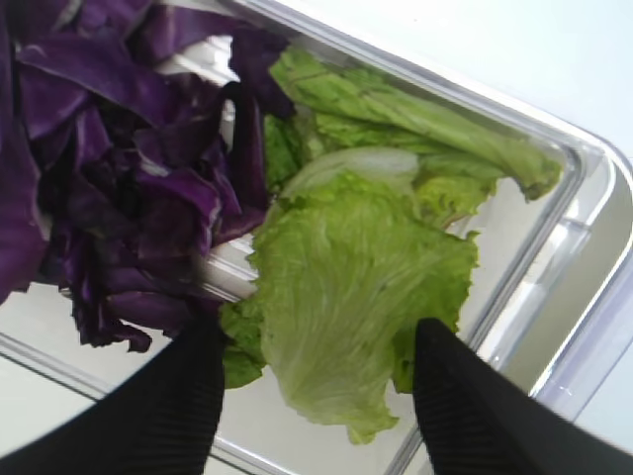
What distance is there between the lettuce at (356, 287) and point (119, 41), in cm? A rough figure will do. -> About 11cm, straight-line.
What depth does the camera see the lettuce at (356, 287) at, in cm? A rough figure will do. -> The camera is 14cm from the lettuce at (356, 287).
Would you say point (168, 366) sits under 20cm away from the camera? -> Yep.
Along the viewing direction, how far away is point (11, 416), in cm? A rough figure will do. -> The depth is 23cm.
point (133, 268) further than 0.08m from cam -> Yep.
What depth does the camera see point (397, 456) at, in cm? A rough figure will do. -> Roughly 21cm.
